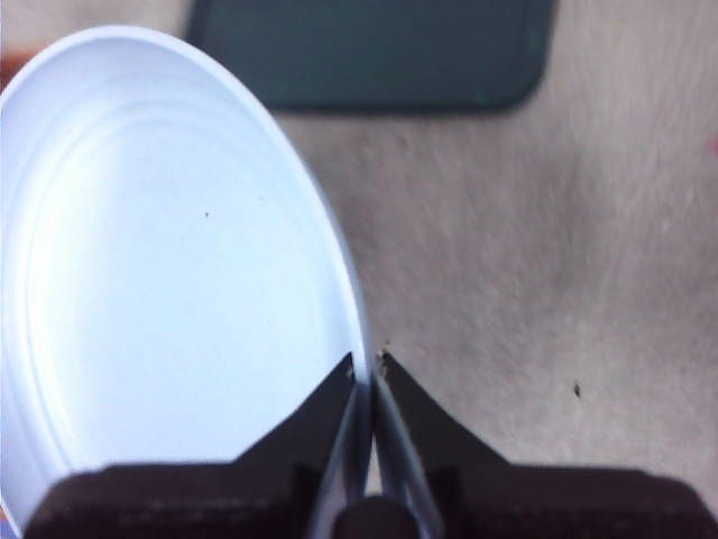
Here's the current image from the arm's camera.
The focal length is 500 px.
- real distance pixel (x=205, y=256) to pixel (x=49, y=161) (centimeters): 7.5
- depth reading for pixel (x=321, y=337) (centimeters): 15.3
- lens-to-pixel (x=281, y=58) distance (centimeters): 35.3
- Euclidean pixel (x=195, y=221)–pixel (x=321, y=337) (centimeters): 6.1
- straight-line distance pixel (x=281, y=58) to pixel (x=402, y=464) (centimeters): 32.5
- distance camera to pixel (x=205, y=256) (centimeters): 17.3
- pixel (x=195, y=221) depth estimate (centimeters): 17.2
